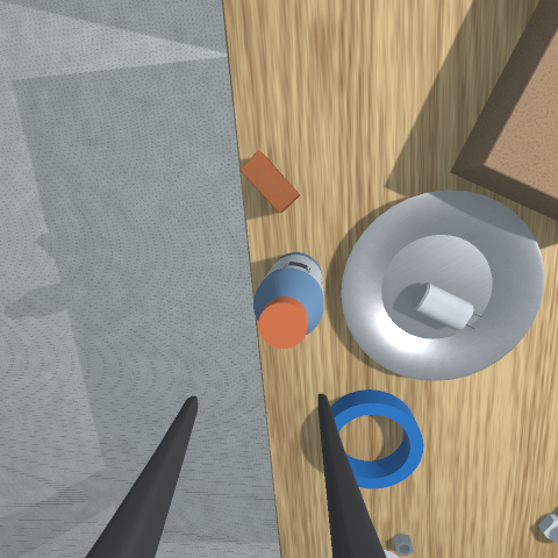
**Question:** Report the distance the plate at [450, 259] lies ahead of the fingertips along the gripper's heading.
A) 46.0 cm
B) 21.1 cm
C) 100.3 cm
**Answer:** B) 21.1 cm

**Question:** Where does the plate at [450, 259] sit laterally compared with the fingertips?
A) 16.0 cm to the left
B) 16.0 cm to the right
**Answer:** B) 16.0 cm to the right

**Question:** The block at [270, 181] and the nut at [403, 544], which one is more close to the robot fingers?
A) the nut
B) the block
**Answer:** B) the block

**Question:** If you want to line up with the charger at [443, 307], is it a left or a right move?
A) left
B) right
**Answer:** B) right

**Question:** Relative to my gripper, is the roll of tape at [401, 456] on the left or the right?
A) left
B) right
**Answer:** B) right

